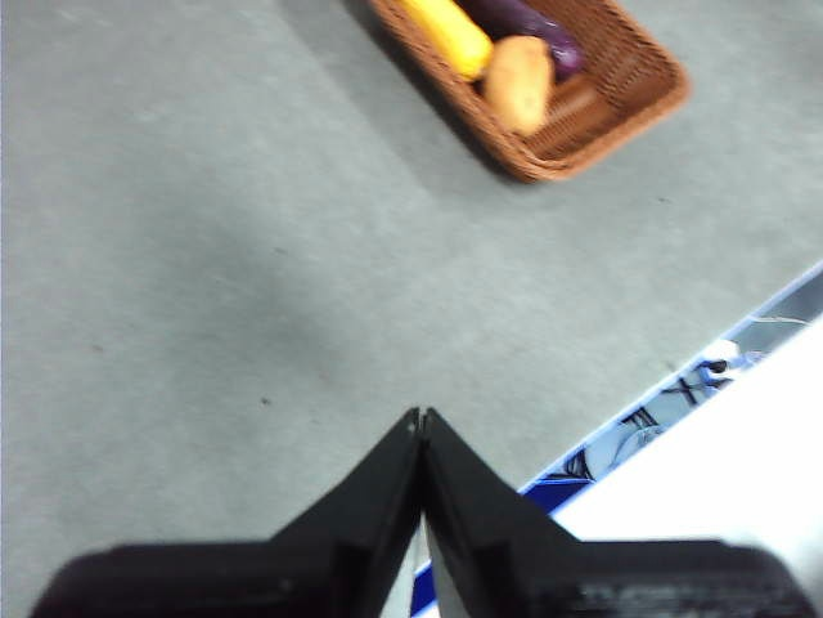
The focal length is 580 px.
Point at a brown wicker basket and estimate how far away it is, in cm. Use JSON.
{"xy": [605, 111], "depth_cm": 54.2}
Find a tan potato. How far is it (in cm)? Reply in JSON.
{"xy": [518, 85], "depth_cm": 48.1}
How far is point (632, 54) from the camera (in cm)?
51.7
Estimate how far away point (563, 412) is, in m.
0.441
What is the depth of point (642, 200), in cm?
52.3
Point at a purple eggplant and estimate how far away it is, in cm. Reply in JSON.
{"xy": [534, 30], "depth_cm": 51.5}
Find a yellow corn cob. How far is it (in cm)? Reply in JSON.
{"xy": [448, 32], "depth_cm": 49.3}
